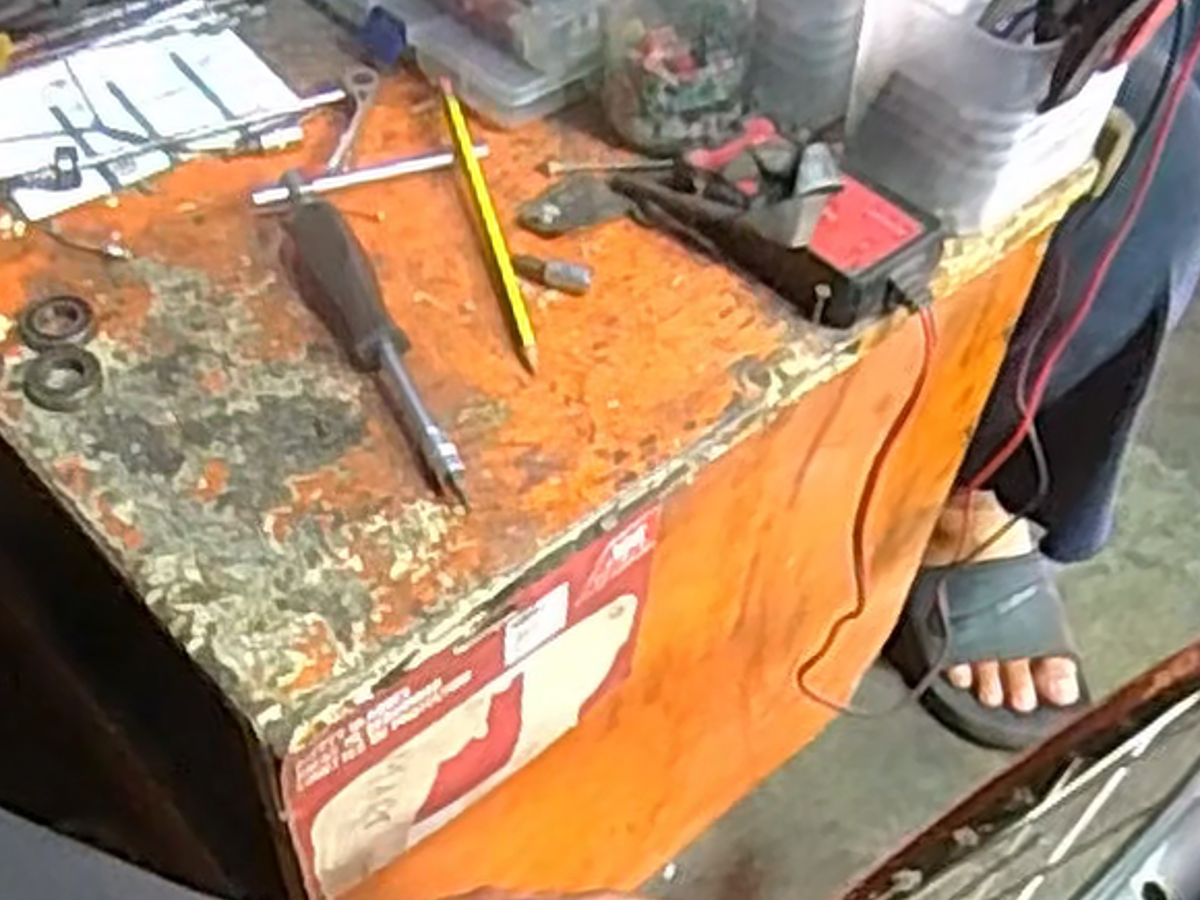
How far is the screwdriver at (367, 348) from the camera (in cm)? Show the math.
Edge pixels: (297, 195), (454, 504)
True size across the view ≈ 13.9 cm
Apparent size = √((454 - 297)² + (504 - 195)²) = 347 px
Focal length ≈ 1440 px
Distance = focal length · true size / apparent size = 1440 · 13.9 / 347 = 57.7 cm
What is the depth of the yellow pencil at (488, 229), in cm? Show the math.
Edge pixels: (443, 83), (535, 374)
True size across the view ≈ 13.1 cm
Apparent size = √((535 - 443)² + (374 - 83)²) = 305 px
Distance = focal length · true size / apparent size = 1440 · 13.1 / 305 = 61.8 cm
